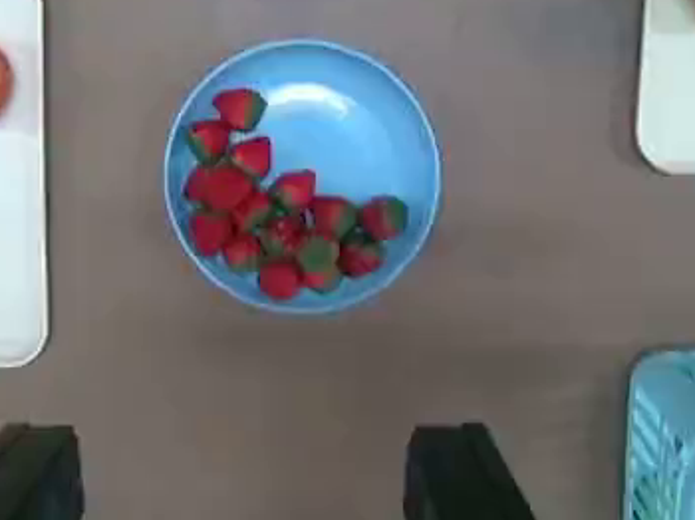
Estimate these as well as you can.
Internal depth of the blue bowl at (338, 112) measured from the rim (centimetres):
2
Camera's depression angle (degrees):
75
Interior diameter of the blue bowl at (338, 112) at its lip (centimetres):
19
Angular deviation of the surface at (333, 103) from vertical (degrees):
88
